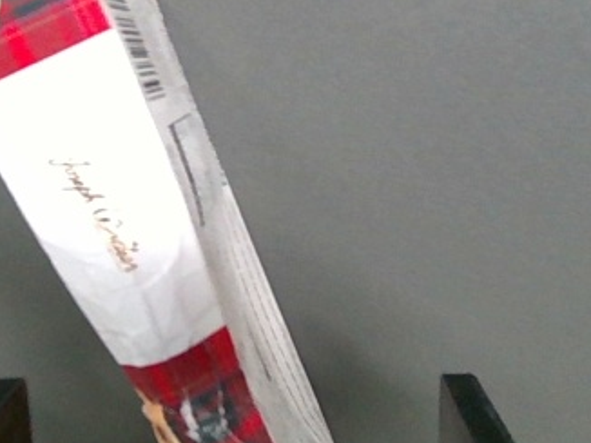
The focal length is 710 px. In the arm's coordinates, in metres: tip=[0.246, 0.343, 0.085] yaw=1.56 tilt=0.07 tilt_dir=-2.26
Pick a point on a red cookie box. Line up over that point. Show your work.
Red cookie box: pixel (171, 325)
Spot straight below the gripper: (231, 369)
Offset right in the image ≈ -0.013 m
Offset up in the image ≈ 0.012 m
Image right, in the arm's axes = (cos(yaw), sin(yaw)) = (cos(1.56), sin(1.56)) = (0.011, 1.000)
Image up, in the arm's axes = (-sin(yaw), cos(yaw)) = (-1.000, 0.011)
Move = offset right × image right + offset up × image up = -0.013 × (0.011, 1.000) + 0.012 × (-1.000, 0.011) = (-0.012, -0.013) m
New position = tip + move = (0.246, 0.343) + (-0.012, -0.013) = (0.234, 0.330) m
Distance to move = √((-0.012)² + (-0.013)²) = 0.018 m
Lined up to begin with (within 0.02 m)? 0.018 < 0.02, so yes
